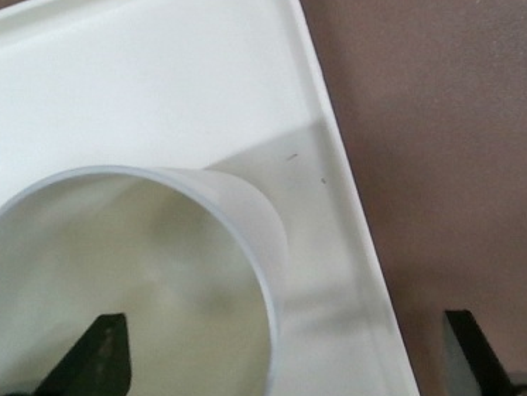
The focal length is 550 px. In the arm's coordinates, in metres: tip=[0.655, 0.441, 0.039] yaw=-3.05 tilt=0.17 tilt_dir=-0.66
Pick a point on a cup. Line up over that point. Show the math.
Cup: pixel (178, 251)
Going straight down, the gripper lands at: (285, 321)
Error right in the image ≈ -0.045 m
Error up in the image ≈ 0.013 m
Image right, in the arm's axes = (cos(yaw), sin(yaw)) = (cos(-3.05), sin(-3.05)) = (-0.996, -0.091)
Image up, in the arm's axes = (-sin(yaw), cos(yaw)) = (0.091, -0.996)
Move = error right · image right + error up · image up = -0.045 · (-0.996, -0.091) + 0.013 · (0.091, -0.996) = (0.046, -0.009) m
Target = tip + move = (0.655, 0.441) + (0.046, -0.009) = (0.701, 0.432) m
Length of the move = √(0.046² + (-0.009)²) = 0.047 m
Already lined up (within 0.02 m)? 0.047 ≥ 0.02, so no
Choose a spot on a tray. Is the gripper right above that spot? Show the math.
Tray: pixel (171, 60)
Going straight down, the gripper lands at: (285, 321)
Error right in the image ≈ -0.047 m
Error up in the image ≈ 0.083 m
Image right, in the arm's axes = (cos(yaw), sin(yaw)) = (cos(-3.05), sin(-3.05)) = (-0.996, -0.091)
Image up, in the arm's axes = (-sin(yaw), cos(yaw)) = (0.091, -0.996)
Move = error right · image right + error up · image up = -0.047 · (-0.996, -0.091) + 0.083 · (0.091, -0.996) = (0.054, -0.078) m
Target = tip + move = (0.655, 0.441) + (0.054, -0.078) = (0.709, 0.363) m
Length of the move = √(0.054² + (-0.078)²) = 0.095 m
Lined up (within 0.02 m)? 0.095 ≥ 0.02, so no
